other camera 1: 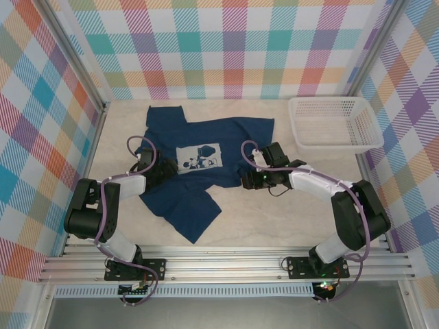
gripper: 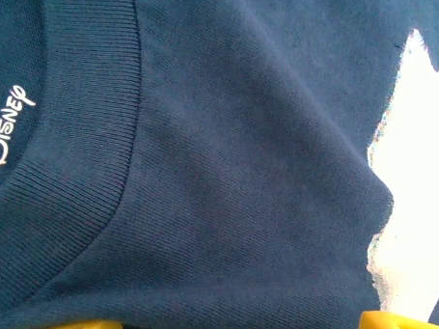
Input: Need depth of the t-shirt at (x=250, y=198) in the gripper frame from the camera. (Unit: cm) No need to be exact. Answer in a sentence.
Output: The t-shirt at (x=250, y=198) in the gripper frame appears at a camera distance of 11 centimetres.
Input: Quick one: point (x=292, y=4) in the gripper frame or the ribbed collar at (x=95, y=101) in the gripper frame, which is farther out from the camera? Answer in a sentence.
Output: Of the ribbed collar at (x=95, y=101) in the gripper frame and point (x=292, y=4) in the gripper frame, the one sitting further away is point (x=292, y=4) in the gripper frame.
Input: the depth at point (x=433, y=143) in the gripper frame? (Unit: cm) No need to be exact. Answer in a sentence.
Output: The depth of point (x=433, y=143) in the gripper frame is 15 centimetres.
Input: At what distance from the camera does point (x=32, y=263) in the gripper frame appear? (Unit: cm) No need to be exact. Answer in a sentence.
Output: Looking through the camera, point (x=32, y=263) in the gripper frame is about 8 centimetres away.
